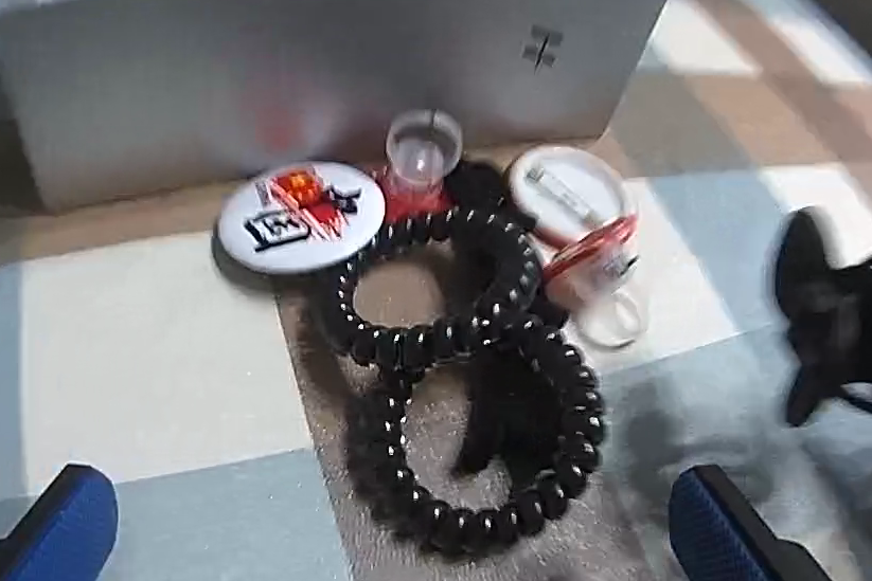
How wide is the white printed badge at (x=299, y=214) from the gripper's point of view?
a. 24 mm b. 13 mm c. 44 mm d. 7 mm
c
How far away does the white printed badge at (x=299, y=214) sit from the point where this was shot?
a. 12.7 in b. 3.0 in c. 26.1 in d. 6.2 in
d
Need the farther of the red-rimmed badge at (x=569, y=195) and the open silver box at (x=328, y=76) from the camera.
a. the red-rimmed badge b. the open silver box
a
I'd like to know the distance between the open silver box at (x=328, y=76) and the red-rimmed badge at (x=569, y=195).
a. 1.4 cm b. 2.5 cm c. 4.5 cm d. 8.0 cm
d
